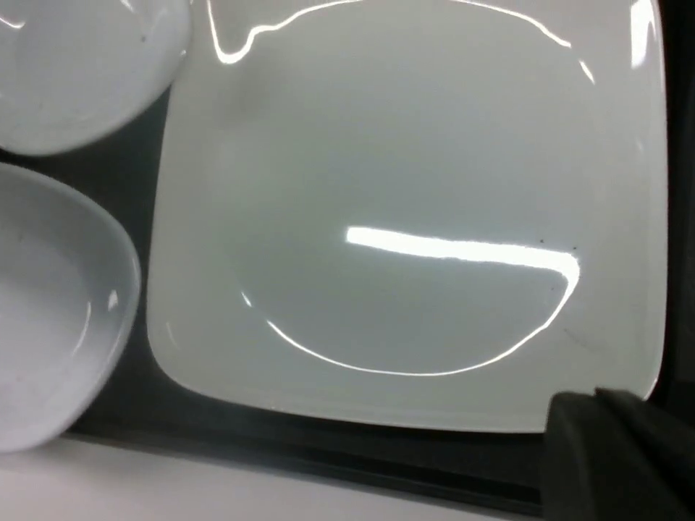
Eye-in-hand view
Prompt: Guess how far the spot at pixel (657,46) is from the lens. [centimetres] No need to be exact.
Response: around 34 centimetres

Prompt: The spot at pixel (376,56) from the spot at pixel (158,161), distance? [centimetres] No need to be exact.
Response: around 13 centimetres

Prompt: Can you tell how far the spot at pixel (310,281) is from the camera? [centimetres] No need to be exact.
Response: around 32 centimetres

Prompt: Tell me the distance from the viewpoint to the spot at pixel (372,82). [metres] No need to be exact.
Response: around 0.34 metres

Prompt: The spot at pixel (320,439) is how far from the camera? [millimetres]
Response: around 307 millimetres

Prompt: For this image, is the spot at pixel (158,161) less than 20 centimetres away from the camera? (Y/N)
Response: N

